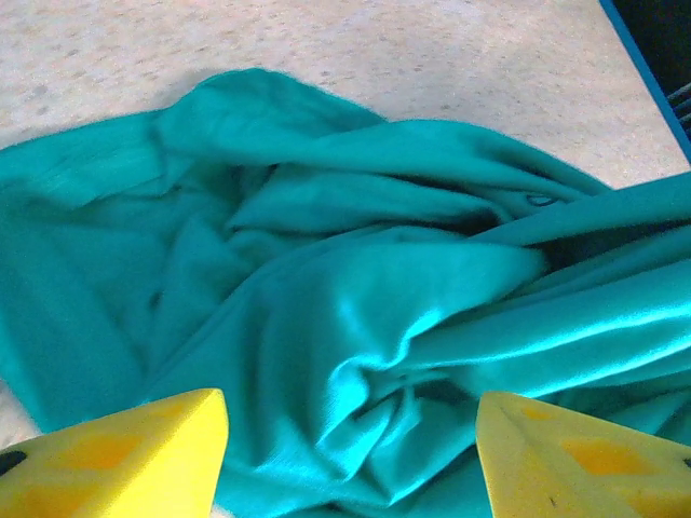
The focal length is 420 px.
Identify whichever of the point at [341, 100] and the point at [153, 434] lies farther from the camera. point at [341, 100]
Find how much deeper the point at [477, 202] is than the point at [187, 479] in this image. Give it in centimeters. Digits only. 9.6
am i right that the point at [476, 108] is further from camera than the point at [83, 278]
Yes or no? Yes.
